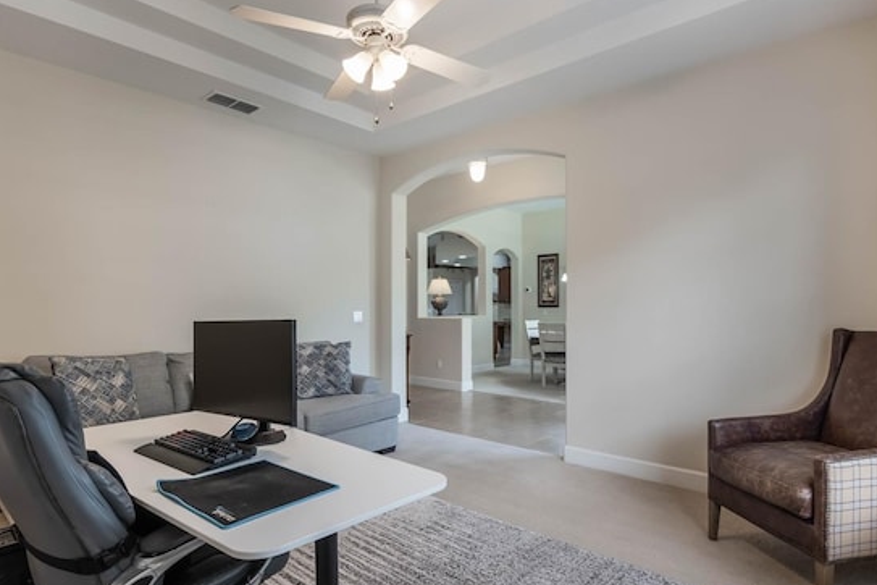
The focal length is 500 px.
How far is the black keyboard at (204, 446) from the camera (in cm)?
177.1
